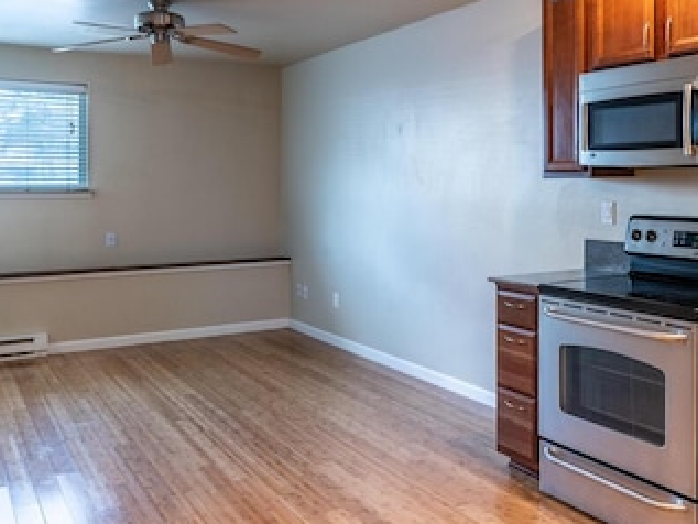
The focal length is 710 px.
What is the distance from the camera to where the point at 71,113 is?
19.9 feet

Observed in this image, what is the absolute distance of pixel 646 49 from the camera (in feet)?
9.71

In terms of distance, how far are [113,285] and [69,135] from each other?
1.32 metres

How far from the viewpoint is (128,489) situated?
133 inches

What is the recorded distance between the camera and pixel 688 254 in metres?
3.11

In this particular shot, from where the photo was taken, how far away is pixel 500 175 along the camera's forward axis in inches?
166

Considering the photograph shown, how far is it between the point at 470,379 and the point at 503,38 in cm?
213

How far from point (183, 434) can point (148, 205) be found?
2.93 metres

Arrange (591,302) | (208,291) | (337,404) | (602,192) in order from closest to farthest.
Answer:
(591,302) → (602,192) → (337,404) → (208,291)

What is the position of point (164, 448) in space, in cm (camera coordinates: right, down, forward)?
(-96, 96, 388)

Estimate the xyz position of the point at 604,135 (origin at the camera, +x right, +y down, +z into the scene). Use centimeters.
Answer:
(116, -58, 316)

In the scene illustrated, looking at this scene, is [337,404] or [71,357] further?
[71,357]

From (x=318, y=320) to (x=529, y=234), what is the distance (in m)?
2.81

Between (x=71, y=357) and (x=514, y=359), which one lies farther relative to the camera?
(x=71, y=357)

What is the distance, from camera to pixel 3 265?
19.5ft

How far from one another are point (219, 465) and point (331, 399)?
1.15m

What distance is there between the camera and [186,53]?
6084 millimetres

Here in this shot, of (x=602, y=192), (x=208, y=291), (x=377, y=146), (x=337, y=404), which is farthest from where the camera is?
(x=208, y=291)

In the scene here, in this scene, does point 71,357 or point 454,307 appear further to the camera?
point 71,357

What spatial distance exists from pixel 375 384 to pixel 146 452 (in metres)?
1.69

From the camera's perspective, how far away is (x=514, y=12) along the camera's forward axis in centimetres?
401

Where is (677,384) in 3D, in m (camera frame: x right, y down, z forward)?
(1.20, 0.44, 2.59)

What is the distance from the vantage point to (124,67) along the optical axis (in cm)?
618
